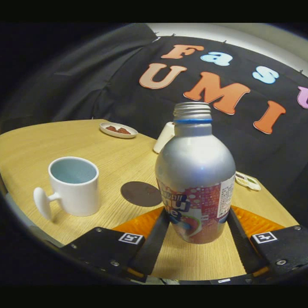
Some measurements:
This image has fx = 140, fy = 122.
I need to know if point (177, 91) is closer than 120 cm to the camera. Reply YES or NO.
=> YES
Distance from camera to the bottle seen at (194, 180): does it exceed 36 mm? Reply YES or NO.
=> YES
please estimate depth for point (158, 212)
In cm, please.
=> 14 cm
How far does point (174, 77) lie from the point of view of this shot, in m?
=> 0.83 m
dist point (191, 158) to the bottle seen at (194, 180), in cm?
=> 2 cm
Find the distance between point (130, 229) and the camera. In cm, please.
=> 10 cm
